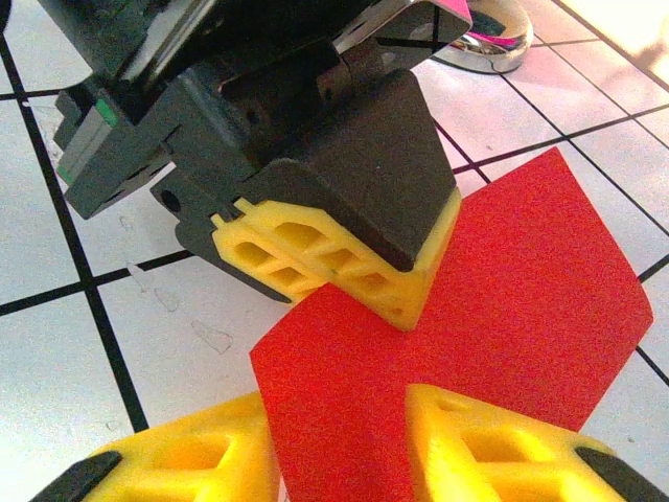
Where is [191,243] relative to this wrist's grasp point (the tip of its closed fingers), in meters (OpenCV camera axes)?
(-0.038, -0.037, 0.011)

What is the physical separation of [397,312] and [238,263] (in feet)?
0.140

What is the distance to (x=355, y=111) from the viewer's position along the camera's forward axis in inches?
3.45

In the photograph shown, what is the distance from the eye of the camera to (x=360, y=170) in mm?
82

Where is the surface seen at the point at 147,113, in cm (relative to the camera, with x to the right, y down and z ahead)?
(-3.4, -2.6, 7.5)

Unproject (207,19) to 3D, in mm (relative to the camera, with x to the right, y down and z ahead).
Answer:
(-21, -38, 67)

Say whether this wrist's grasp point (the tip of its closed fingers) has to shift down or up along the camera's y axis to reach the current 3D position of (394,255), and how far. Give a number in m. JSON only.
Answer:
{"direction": "up", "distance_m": 0.034}

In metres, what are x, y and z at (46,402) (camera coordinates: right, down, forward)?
(-0.082, 0.042, 0.117)

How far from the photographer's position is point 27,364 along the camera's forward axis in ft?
0.396

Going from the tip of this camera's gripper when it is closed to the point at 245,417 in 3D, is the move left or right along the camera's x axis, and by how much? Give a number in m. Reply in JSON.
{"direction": "left", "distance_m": 0.018}

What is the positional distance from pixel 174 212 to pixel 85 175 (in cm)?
2.3

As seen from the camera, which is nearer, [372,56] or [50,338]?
[372,56]

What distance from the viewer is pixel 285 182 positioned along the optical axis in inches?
2.97

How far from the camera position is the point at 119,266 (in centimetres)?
14.6

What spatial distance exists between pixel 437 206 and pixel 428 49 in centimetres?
8.6

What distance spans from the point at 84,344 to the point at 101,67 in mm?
87

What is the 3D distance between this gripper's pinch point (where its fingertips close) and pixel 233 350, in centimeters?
5.9

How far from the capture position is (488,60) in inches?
11.83

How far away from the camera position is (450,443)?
0.064 meters

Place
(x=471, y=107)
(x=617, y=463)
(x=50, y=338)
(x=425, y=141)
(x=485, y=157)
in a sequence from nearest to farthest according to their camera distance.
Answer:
1. (x=617, y=463)
2. (x=425, y=141)
3. (x=50, y=338)
4. (x=485, y=157)
5. (x=471, y=107)

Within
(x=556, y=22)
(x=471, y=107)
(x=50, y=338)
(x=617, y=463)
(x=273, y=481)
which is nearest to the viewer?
(x=617, y=463)

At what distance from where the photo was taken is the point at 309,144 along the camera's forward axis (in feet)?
0.248

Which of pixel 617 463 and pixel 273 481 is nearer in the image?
pixel 617 463

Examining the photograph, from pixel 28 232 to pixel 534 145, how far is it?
27.7 centimetres

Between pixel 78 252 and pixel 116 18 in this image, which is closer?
pixel 116 18

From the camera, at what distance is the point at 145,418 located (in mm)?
121
